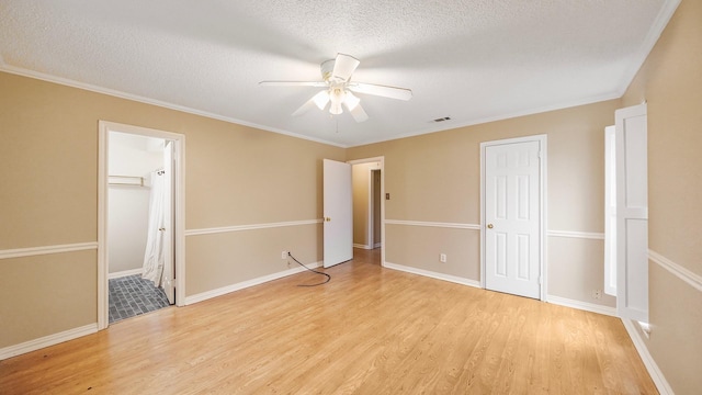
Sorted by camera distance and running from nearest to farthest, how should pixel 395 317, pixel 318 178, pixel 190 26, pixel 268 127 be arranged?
pixel 190 26, pixel 395 317, pixel 268 127, pixel 318 178

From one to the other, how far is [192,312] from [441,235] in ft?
11.4

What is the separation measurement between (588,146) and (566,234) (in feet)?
3.37

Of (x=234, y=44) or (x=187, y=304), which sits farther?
(x=187, y=304)

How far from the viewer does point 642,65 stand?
201 cm

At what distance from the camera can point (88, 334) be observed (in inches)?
93.4

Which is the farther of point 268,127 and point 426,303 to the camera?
point 268,127

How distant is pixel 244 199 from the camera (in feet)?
11.9

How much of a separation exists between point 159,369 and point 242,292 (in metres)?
1.54

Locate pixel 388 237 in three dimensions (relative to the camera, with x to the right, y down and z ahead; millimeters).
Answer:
(689, 729, 4555)

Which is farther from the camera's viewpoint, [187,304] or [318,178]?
[318,178]

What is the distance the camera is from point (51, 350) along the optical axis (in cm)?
213

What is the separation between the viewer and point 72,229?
236 cm

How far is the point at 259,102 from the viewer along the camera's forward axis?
2.88 m

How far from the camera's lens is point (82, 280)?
239 centimetres

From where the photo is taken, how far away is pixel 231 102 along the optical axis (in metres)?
2.89

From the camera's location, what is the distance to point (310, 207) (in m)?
4.61

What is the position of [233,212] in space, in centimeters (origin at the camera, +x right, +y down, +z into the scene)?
(-165, 21, 351)

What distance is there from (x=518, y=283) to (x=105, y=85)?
16.8 ft

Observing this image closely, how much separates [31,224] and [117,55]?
167 cm

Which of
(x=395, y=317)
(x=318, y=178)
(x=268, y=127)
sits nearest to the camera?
(x=395, y=317)

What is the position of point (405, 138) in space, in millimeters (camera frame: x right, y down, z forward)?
(945, -1021, 4352)

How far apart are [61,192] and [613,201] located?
5313 mm
